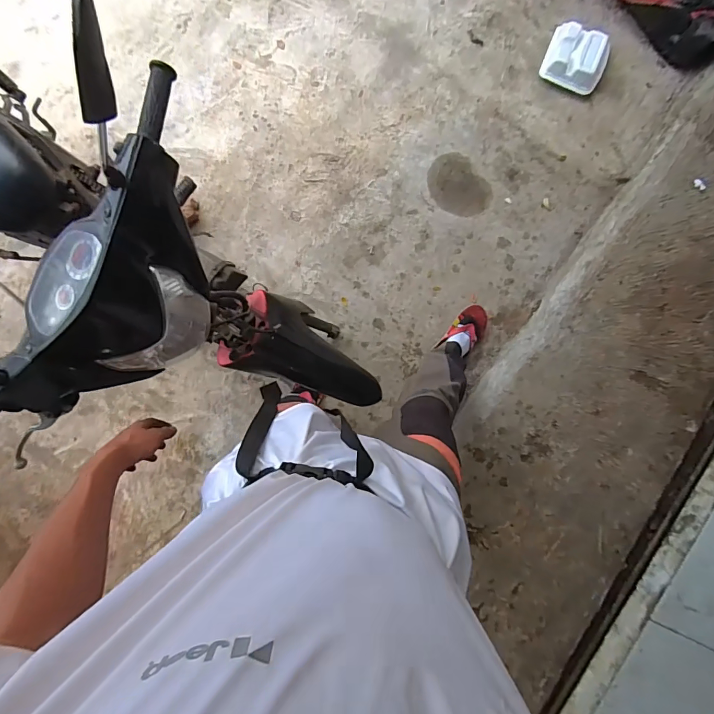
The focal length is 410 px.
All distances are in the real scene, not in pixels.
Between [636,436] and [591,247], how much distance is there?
568mm

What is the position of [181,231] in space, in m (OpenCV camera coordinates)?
(-0.253, -0.181, 0.596)

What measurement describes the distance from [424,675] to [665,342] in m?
1.303

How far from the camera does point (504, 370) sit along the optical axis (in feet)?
4.139

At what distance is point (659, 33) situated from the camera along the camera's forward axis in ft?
4.014

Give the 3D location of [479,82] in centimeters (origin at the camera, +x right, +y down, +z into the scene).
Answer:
(38.2, -85.5, 128.3)

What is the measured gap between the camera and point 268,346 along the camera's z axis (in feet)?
3.099

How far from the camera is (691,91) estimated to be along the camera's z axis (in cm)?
120.8

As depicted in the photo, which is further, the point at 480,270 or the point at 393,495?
the point at 480,270

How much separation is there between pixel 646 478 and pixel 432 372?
728 millimetres

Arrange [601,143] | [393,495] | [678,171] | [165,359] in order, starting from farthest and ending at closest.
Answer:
[601,143]
[678,171]
[165,359]
[393,495]

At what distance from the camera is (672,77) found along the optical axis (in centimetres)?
124.3

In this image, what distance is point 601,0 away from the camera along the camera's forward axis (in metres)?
1.231

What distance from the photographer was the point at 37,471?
1.437m

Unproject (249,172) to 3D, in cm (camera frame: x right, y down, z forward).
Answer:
(-34.8, -60.0, 134.4)

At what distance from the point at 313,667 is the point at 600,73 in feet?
5.315

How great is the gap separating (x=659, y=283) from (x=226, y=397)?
1.351 m

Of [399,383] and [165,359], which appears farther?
[399,383]

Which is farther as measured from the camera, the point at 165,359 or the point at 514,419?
the point at 514,419

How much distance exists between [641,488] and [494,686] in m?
1.231

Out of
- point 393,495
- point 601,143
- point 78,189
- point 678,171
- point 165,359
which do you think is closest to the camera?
point 393,495

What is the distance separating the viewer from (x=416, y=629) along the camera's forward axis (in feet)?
0.803

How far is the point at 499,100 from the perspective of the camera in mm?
1287
